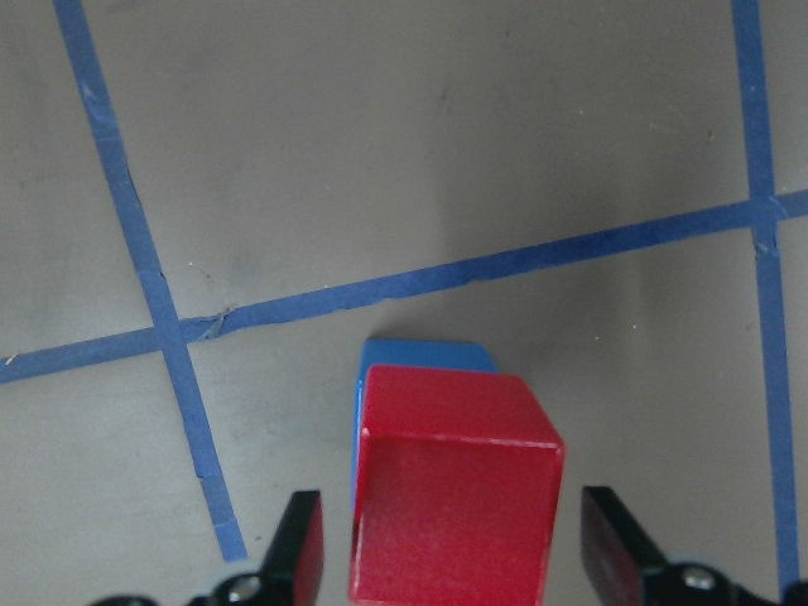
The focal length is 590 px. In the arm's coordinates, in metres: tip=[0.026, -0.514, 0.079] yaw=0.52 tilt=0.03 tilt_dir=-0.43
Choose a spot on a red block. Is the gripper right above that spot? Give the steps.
Red block: at (458, 479)
Going straight down, the gripper lands at: (449, 514)
Gap right in the image ≈ 0.001 m
Gap up in the image ≈ 0.018 m
Image right, in the arm's axes = (cos(yaw), sin(yaw)) = (cos(0.52), sin(0.52)) = (0.868, 0.497)
Image up, in the arm's axes = (-sin(yaw), cos(yaw)) = (-0.497, 0.868)
Move = gap right × image right + gap up × image up = 0.001 × (0.868, 0.497) + 0.018 × (-0.497, 0.868) = (-0.008, 0.016) m
Target = tip + move = (0.026, -0.514) + (-0.008, 0.016) = (0.018, -0.498) m
Length of the move = √((-0.008)² + 0.016²) = 0.018 m
Lined up (within 0.02 m)? 0.018 < 0.02, so yes
